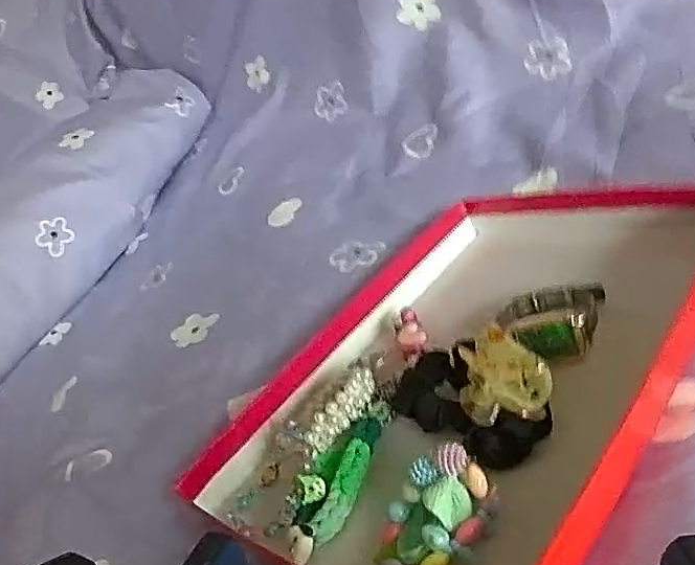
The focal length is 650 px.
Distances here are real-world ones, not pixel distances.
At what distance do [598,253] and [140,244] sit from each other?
1.798ft

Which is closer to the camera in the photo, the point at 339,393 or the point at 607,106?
the point at 339,393

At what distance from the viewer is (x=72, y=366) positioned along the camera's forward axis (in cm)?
56.4

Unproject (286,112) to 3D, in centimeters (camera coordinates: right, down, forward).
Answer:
(-7.3, -19.3, 71.5)

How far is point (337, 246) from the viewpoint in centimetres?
51.6

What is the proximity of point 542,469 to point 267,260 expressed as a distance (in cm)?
35.1

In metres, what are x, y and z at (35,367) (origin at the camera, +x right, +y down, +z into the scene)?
(-0.324, 0.077, 0.604)

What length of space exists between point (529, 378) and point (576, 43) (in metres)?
0.396

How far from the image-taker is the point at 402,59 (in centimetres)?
61.4

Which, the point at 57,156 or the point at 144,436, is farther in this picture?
the point at 57,156

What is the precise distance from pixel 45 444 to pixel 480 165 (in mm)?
420

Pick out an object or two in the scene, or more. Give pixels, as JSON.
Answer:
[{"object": "watch", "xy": [554, 314]}, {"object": "red tray", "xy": [628, 405]}]

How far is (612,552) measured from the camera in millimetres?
195

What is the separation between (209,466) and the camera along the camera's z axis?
1.104ft

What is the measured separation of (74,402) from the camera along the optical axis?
502 millimetres

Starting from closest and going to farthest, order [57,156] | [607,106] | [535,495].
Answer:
[535,495] < [607,106] < [57,156]

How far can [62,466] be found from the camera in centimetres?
42.3

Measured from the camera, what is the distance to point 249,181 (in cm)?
69.7
